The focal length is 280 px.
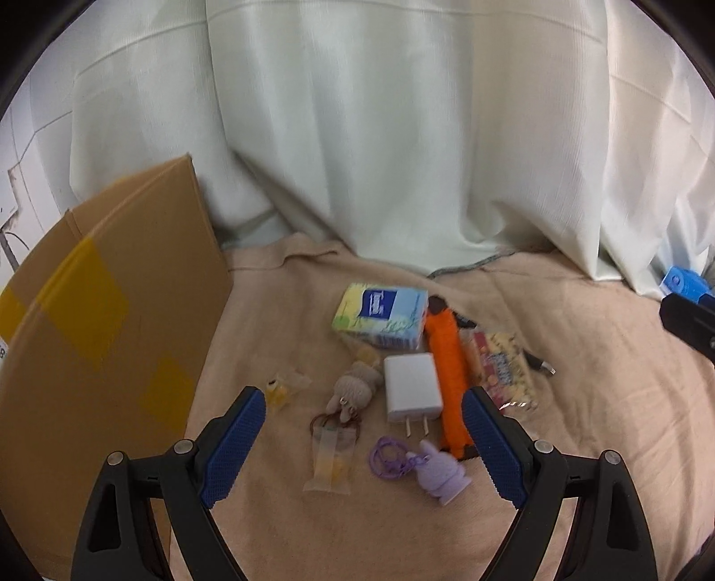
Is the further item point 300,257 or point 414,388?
point 300,257

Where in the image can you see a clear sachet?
[331, 461]

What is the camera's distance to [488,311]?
0.26 metres

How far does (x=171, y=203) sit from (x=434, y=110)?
0.25 meters

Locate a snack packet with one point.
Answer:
(505, 373)

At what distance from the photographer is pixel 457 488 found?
5.47 inches

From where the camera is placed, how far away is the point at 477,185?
0.27m

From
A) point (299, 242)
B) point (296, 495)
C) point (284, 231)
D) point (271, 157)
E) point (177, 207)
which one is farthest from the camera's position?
point (284, 231)

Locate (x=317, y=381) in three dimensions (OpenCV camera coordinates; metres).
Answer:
(-0.035, 0.055, 0.210)

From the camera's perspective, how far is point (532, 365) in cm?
20.4

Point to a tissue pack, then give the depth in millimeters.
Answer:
(382, 315), 220 millimeters

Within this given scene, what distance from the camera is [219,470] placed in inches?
2.51

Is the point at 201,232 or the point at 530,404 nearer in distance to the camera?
the point at 530,404

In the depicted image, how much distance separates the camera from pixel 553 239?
0.26m

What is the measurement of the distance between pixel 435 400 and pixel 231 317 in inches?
8.30

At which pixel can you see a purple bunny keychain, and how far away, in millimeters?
[440,474], 144 millimeters

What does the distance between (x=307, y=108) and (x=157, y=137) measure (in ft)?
0.51

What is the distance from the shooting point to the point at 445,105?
211 mm

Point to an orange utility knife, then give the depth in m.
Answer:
(447,380), 0.189 m

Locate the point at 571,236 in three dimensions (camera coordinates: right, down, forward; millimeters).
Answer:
(228, -82, 229)

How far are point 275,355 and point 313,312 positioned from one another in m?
0.06

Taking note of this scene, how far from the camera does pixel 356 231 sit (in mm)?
295

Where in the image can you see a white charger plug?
(412, 387)
